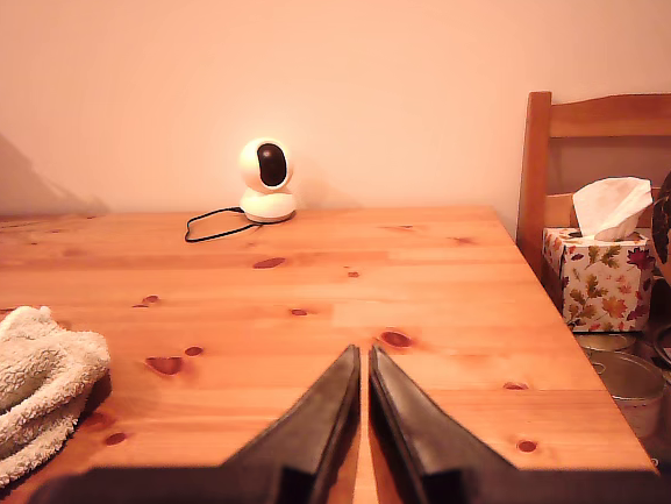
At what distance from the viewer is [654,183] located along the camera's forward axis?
0.840m

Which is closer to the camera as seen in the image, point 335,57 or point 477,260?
point 477,260

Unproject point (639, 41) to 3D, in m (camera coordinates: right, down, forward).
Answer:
(0.461, -0.321, 0.790)

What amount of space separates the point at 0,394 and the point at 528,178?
755mm

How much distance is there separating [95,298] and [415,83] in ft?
1.890

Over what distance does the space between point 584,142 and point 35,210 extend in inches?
37.84

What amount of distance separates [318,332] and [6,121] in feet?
2.534

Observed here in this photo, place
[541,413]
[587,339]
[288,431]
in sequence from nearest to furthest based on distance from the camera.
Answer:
[288,431]
[541,413]
[587,339]

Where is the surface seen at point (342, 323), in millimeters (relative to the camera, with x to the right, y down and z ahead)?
(7, 66, 494)

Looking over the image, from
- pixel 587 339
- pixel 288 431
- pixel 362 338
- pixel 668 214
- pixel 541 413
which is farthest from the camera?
pixel 587 339

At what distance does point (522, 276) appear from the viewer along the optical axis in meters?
0.590

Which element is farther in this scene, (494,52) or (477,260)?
(494,52)

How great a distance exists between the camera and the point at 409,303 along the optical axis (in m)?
0.529

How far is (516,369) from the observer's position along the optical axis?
424mm

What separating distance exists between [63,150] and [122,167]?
10.5 cm

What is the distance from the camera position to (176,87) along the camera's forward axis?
2.894ft

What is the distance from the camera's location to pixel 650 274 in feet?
2.394

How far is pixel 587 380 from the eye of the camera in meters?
0.413

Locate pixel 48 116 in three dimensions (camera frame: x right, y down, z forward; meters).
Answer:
(-0.488, -0.230, 0.923)

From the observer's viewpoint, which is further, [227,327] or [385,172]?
[385,172]

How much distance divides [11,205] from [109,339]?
0.673 metres

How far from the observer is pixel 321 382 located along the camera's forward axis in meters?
0.109

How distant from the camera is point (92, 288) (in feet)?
1.865
